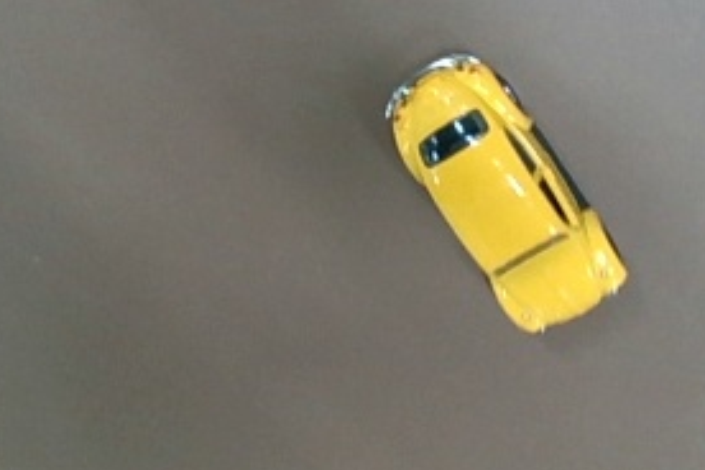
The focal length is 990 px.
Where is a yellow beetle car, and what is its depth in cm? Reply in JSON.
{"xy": [501, 187], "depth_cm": 34.0}
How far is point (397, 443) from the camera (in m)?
0.410
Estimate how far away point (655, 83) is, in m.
0.358
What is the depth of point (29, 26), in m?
0.386
